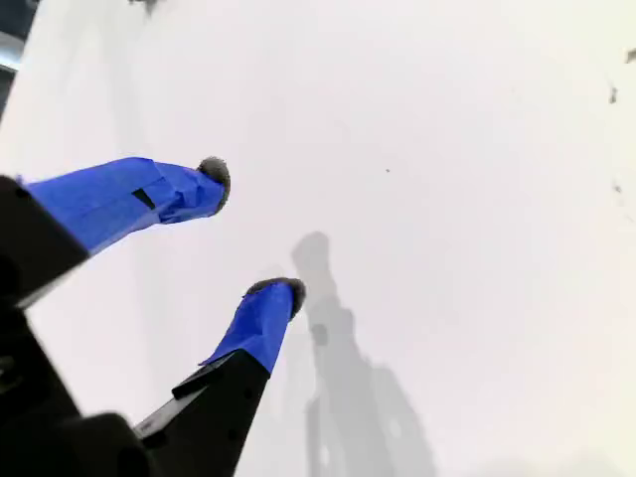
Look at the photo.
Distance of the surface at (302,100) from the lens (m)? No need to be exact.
Roughly 0.18 m.
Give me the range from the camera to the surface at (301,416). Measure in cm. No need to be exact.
Roughly 16 cm.
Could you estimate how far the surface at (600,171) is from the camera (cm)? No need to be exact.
Roughly 10 cm.
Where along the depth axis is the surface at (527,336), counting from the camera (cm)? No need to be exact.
Roughly 11 cm.
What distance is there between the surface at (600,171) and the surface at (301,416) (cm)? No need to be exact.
Roughly 12 cm.
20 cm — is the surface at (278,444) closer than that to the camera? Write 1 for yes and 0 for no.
1
